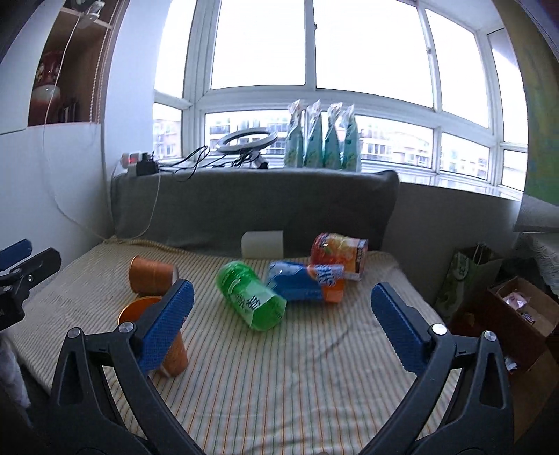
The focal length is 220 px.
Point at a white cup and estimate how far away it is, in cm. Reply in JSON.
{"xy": [262, 243], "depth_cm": 49.6}
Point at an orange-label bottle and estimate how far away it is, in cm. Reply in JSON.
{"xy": [339, 252], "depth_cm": 37.7}
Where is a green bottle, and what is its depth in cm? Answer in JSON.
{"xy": [250, 298], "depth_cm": 27.9}
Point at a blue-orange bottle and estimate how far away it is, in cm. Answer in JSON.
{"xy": [305, 285], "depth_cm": 32.4}
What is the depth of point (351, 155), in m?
0.65
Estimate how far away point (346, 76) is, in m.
1.09
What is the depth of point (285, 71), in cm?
109.4
